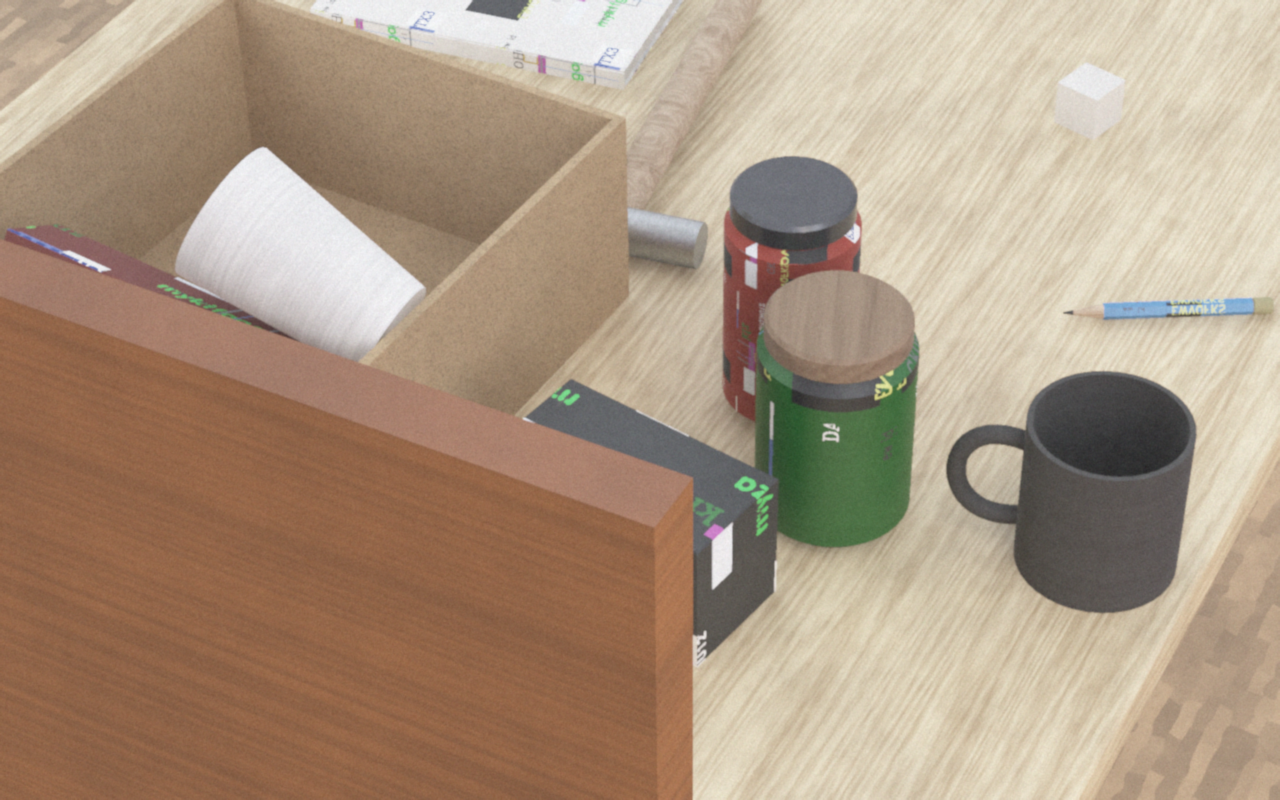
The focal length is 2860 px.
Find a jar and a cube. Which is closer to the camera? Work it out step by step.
Jar: at (837, 406), depth ~ 136.3 cm
Cube: at (1089, 101), depth ~ 168.3 cm
Compare the depths: 136.3 < 168.3
Closer to the camera: jar
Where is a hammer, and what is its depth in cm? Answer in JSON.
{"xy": [670, 133], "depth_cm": 166.8}
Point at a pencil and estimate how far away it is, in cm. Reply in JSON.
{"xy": [1177, 308], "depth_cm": 156.2}
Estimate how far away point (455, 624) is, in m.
0.74
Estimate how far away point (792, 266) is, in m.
1.42
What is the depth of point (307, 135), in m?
1.64
